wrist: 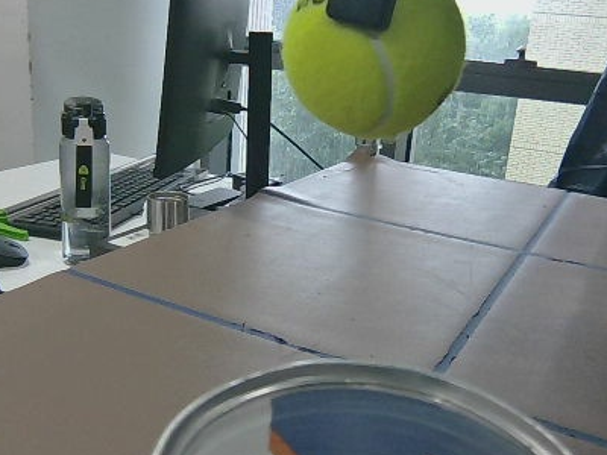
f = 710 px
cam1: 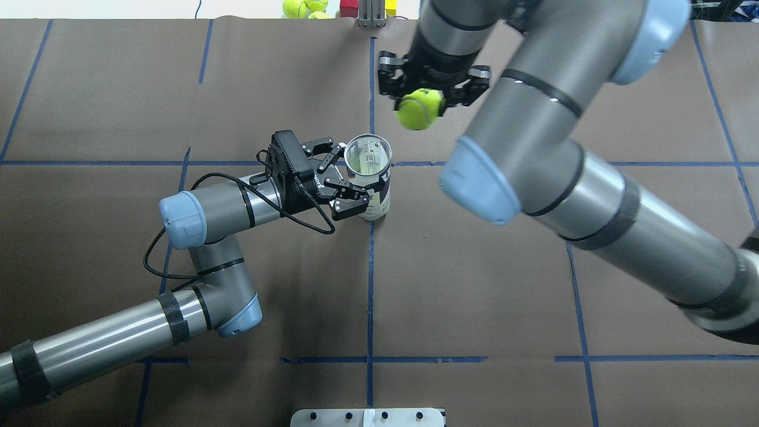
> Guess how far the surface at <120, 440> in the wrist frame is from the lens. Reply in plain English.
The surface at <120, 440> in the wrist frame sits about 469 millimeters away.
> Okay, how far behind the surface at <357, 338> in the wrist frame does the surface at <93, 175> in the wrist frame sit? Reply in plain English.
My estimate is 372 millimeters.
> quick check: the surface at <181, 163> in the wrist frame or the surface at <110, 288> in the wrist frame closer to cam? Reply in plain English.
The surface at <110, 288> in the wrist frame, by the look of it.
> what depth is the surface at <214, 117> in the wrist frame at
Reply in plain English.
1273 millimeters.
